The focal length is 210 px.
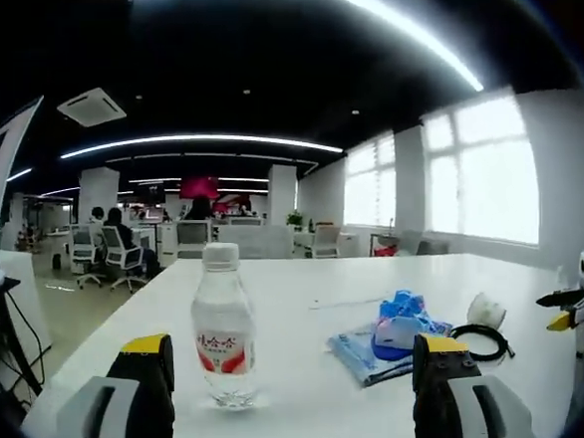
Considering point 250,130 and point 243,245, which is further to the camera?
point 250,130

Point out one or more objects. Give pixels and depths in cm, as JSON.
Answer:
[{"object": "bottle", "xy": [223, 326], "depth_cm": 14.5}]

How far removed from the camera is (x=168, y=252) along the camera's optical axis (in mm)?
3469

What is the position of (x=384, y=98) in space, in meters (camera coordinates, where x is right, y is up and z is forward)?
(1.393, 1.923, 2.668)

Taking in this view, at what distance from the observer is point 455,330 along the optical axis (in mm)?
267

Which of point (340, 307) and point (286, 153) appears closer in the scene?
point (340, 307)

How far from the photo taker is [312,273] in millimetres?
777

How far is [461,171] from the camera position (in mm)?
1962

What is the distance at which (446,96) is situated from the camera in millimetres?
2029

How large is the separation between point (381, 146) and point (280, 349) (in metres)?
3.964

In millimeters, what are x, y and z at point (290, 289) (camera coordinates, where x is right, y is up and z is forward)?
(-5, -201, 584)

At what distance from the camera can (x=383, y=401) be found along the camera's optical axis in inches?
6.18

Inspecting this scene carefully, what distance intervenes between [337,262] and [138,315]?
0.862m

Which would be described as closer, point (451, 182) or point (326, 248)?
point (451, 182)

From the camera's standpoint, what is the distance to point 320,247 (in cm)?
316.3

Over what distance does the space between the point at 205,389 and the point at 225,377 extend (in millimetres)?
83

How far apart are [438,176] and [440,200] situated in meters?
0.340

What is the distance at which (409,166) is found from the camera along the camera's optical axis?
9.288 feet
